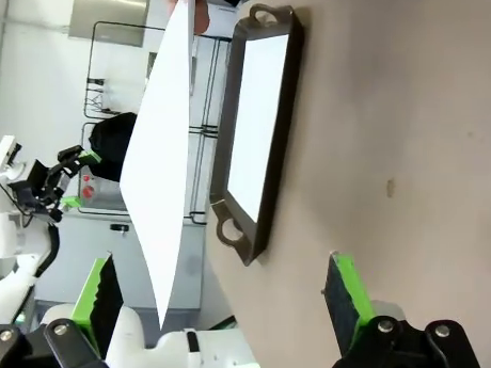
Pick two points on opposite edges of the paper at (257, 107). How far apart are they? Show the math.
Real size ≈ 29.8 cm
Edge pixels: (243, 208), (267, 38)
Size in pixels = √((267 − 243)² + (208 − 38)²) = 172 px
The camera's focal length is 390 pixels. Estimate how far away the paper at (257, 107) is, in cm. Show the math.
Distance from the camera = focal length × real size ÷ size in pixels = 390 × 29.8 ÷ 172 = 67.6 cm
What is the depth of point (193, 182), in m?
4.670
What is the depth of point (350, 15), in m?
0.395
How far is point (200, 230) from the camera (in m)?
4.751
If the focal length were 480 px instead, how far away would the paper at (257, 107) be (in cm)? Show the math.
Distance from the camera = focal length × real size ÷ size in pixels = 480 × 29.8 ÷ 172 = 83.2 cm
